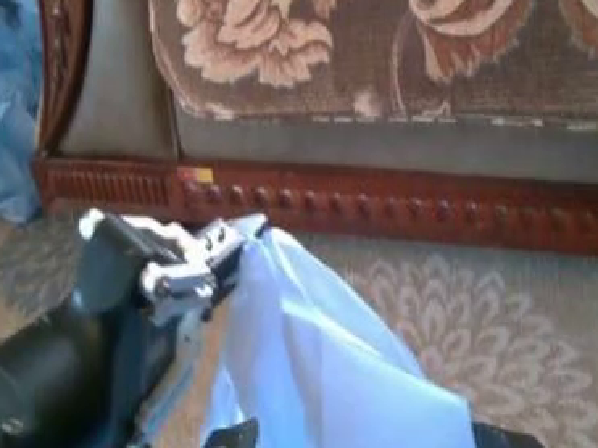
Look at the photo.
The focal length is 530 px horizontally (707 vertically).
[request] the surface at (510, 242) further than 50 inches from cam
Answer yes or no.
[reply] No.
[request] What distance is there between the surface at (595, 24) and the surface at (510, 242)?
[reply] It's about 10.7 inches.
[request] How far from the surface at (18, 228) is the surface at (126, 58)?
[reply] It's about 18.1 inches.
[request] the depth at the surface at (126, 58)?
[reply] Maybe 30.1 inches.
[request] How far from the surface at (397, 115) is the surface at (66, 103)?
[reply] About 20.1 inches apart.
[request] Need to know if the surface at (397, 115) is further from the camera than the surface at (18, 228). Answer yes or no.
[reply] No.
[request] Tell me how far into the scene the surface at (595, 24) sits, measured from the camera.
[reply] I'd estimate 21.0 inches.
[request] Measured from the camera, is the surface at (495, 403) farther than the surface at (66, 103)? Answer yes or no.
[reply] No.
